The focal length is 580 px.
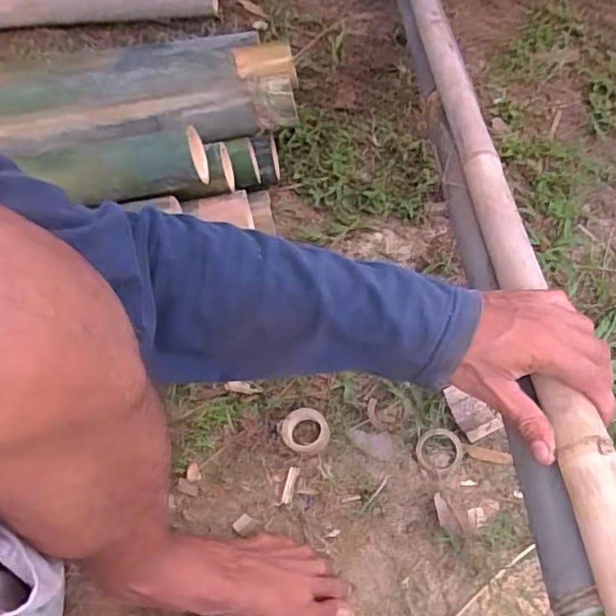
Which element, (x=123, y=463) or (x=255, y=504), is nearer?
(x=123, y=463)

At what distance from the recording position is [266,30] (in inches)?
47.07

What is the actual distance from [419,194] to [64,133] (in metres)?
0.479

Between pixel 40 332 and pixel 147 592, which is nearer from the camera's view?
pixel 40 332

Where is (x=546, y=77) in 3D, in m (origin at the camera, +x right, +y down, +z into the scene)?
(0.413, -0.394, 0.988)

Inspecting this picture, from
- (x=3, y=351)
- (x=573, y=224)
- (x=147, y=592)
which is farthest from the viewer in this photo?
(x=573, y=224)

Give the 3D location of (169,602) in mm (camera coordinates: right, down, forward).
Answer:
(-121, 261, 512)

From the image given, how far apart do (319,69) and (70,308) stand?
97.2 centimetres

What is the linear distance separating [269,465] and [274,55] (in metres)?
0.611

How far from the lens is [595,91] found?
948 mm

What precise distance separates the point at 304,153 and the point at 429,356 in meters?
0.630

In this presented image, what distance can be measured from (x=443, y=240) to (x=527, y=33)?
49.2 cm

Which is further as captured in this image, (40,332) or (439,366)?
(439,366)

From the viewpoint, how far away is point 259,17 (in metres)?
1.203

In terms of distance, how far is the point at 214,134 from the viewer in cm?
81.0

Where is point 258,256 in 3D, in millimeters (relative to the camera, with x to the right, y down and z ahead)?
(-33, -35, 425)

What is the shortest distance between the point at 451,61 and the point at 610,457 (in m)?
0.568

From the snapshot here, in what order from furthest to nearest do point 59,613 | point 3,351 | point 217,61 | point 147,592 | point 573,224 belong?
1. point 217,61
2. point 573,224
3. point 59,613
4. point 147,592
5. point 3,351

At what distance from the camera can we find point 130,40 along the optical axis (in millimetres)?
1255

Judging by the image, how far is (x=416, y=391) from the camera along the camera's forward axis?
2.318 ft

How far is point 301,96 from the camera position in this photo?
1.059 metres

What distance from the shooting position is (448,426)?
0.654 m

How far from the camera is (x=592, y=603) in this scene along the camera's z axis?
32.5 cm
